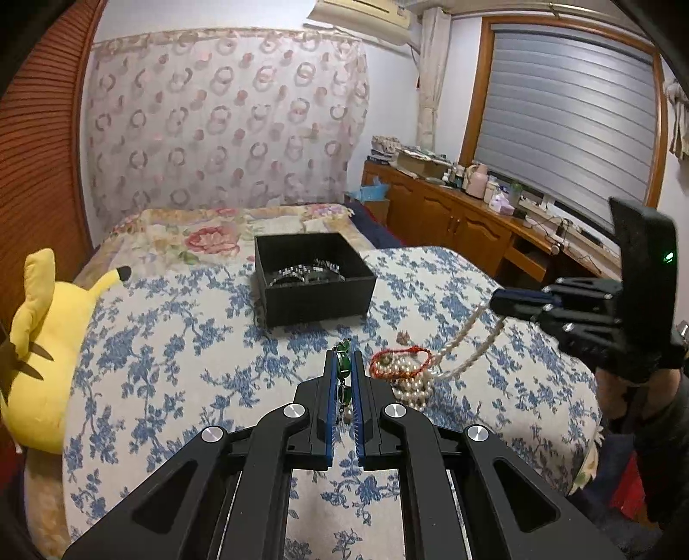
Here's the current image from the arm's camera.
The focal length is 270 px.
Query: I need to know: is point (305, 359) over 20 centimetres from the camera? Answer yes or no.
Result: yes
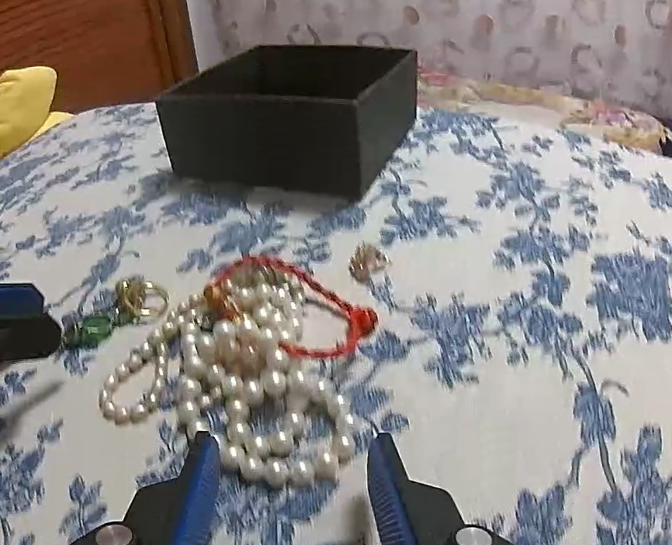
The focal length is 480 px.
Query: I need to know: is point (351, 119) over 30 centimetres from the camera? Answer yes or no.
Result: no
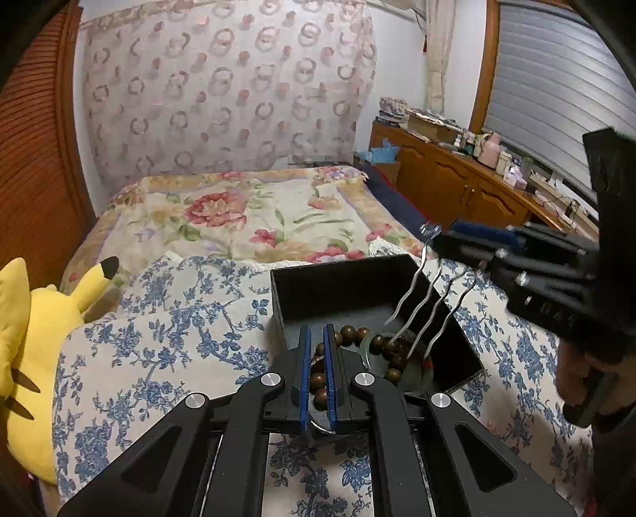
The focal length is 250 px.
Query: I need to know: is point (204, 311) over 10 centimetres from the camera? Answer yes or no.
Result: yes
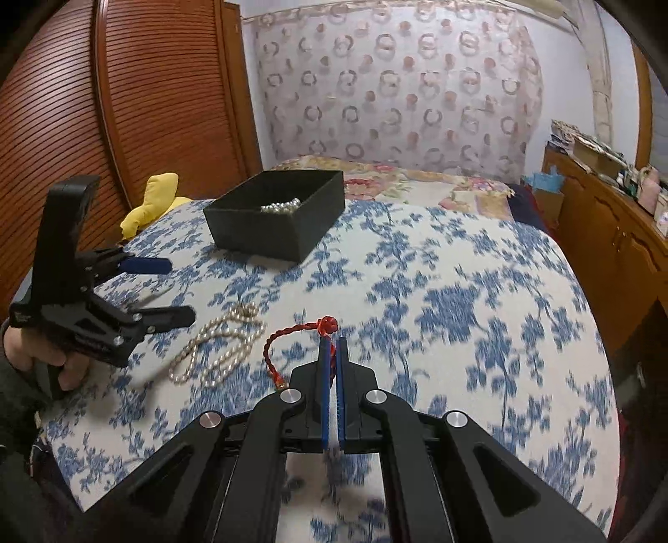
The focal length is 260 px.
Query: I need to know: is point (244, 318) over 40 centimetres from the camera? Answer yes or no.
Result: no
